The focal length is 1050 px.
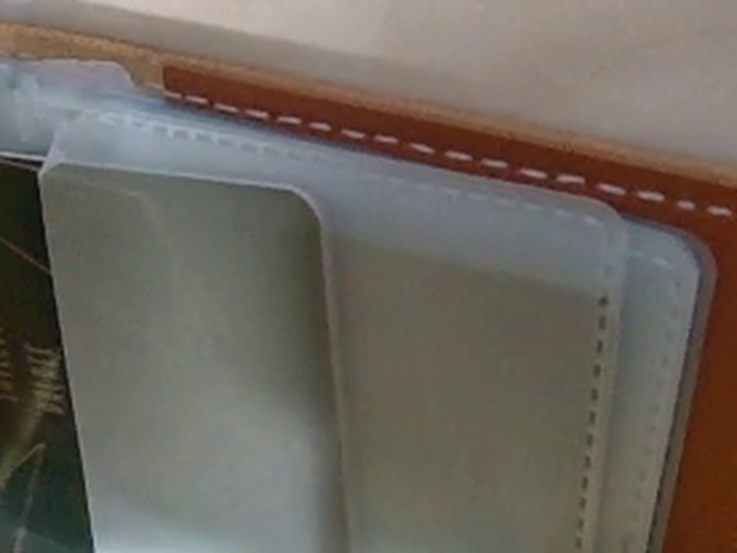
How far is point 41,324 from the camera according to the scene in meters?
0.101

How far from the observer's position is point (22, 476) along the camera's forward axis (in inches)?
4.41

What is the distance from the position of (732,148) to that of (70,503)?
75 millimetres

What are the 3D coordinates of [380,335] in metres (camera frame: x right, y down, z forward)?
(0.001, 0.005, 0.086)

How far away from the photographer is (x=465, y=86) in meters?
0.081

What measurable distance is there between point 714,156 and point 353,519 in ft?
0.150

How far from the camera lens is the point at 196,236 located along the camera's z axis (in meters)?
0.089

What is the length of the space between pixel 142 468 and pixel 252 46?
1.69 inches

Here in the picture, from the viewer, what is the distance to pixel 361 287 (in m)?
0.085

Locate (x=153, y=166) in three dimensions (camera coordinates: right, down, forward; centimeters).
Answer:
(-1.8, -0.9, 8.9)

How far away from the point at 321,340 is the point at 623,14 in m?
0.036

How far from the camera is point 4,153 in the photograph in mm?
95

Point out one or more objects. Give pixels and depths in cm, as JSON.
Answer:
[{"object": "pale grey credit card", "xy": [201, 361], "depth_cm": 9.5}]

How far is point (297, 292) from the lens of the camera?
0.088 meters

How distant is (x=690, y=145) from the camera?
7.5 centimetres
